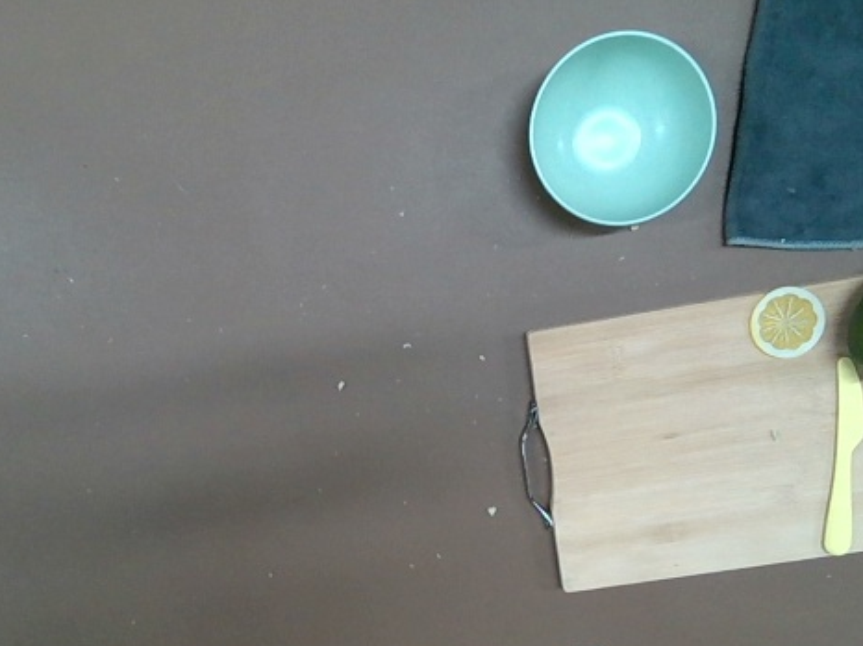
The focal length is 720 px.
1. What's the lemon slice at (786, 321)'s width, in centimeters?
around 5.9 centimeters
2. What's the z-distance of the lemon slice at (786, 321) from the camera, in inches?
around 22.6 inches
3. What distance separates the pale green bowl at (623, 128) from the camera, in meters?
around 0.554 meters
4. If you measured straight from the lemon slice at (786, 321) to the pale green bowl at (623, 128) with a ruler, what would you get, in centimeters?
around 20.3 centimeters
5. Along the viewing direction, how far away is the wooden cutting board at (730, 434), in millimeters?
around 600 millimeters
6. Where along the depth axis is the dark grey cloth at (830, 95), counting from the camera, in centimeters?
around 54.6 centimeters
